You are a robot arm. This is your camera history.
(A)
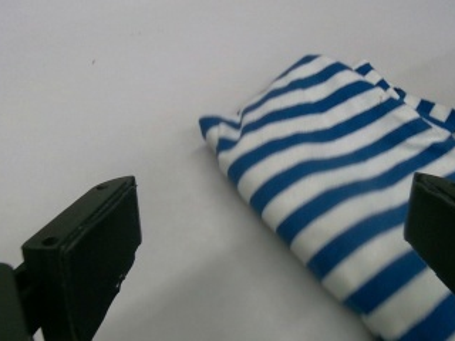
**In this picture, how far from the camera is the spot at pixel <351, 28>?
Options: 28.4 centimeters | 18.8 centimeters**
28.4 centimeters

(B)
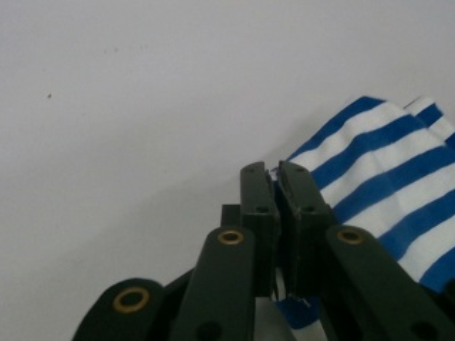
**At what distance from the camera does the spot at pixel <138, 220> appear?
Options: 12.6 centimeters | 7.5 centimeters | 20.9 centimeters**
12.6 centimeters

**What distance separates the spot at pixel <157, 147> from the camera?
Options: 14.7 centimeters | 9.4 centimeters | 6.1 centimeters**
14.7 centimeters

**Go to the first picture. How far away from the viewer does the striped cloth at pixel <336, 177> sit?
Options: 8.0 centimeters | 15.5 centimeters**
15.5 centimeters

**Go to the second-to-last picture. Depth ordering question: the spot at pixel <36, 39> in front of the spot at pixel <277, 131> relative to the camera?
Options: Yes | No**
No

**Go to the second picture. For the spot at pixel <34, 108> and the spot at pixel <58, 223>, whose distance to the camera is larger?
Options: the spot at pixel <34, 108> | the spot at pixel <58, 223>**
the spot at pixel <34, 108>

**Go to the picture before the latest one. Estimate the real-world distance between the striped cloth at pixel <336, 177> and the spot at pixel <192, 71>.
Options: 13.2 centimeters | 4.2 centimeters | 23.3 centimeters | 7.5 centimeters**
13.2 centimeters

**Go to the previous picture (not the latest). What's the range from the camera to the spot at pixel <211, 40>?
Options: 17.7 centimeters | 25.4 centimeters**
25.4 centimeters

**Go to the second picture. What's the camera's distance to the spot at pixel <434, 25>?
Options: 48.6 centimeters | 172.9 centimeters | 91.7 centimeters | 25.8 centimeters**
25.8 centimeters

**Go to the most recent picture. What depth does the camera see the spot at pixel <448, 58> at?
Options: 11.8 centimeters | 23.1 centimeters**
23.1 centimeters

